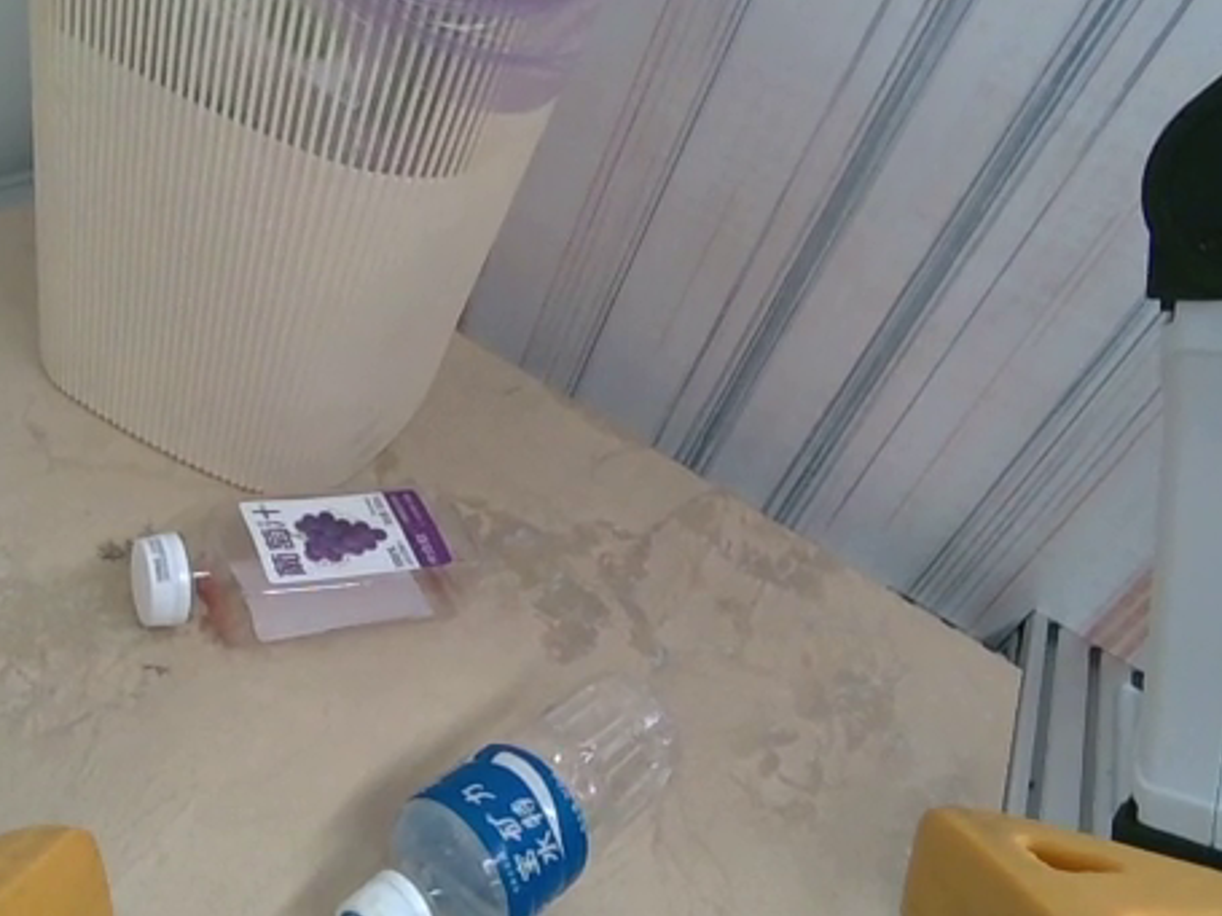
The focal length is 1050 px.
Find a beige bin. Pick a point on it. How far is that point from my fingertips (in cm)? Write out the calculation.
Where the fingertips would meet: pixel (497, 861), depth ≈ 9.4 cm
Beige bin: pixel (259, 192), depth ≈ 42.9 cm
Ahead = object depth - fingertip depth = 42.9 - 9.4 = 33.5 cm
Right of the fingertips ≈ -9.5 cm
Down from the fingertips ≈ -15.2 cm
Straight-line distance = √(ahead² + right² + down²) = √(33.5² + (-9.5)² + (-15.2)²) = 38.0 cm
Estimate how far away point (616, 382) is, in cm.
78.6
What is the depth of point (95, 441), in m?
0.55
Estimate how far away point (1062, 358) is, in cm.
63.2
